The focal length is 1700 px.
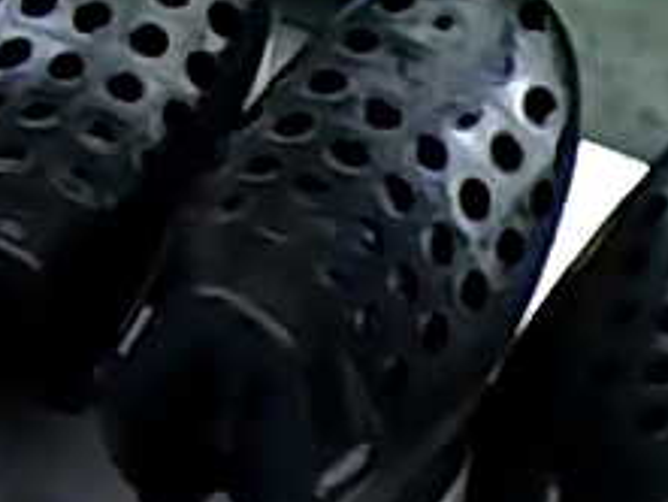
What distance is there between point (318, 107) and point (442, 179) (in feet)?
0.116

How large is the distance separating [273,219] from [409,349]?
0.048 m

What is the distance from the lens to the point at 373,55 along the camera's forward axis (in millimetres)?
423

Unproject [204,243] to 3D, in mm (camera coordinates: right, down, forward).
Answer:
(-29, -2, 381)

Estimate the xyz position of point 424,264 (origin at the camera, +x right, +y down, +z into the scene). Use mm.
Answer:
(22, 3, 411)

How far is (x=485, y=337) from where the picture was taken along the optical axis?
424 mm

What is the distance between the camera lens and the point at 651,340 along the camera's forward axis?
18.05 inches

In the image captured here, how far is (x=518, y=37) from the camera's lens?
438mm

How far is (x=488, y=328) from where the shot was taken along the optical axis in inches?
16.68

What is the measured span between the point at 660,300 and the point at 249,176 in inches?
5.19

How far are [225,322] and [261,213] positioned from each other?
33 millimetres

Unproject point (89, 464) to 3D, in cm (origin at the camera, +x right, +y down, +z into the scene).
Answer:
(-8.1, 7.1, 56.8)

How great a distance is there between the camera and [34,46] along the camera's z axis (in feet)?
1.450

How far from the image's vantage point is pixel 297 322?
36.5 cm

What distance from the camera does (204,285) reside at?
36.6 centimetres

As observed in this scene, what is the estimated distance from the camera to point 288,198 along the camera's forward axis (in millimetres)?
393
